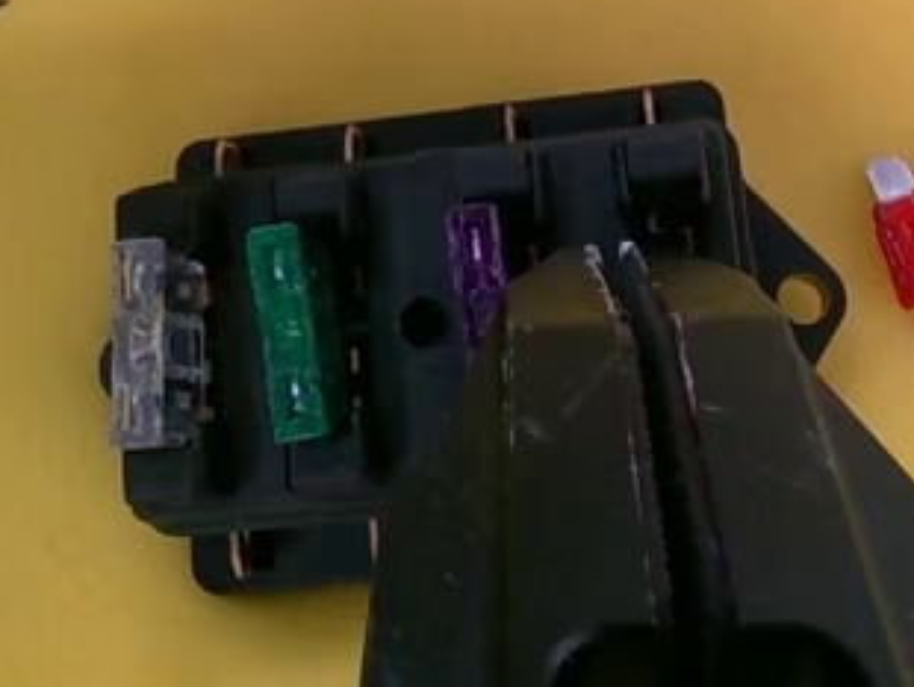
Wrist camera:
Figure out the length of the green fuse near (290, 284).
2.3 cm
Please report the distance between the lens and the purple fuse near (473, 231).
12.8 cm
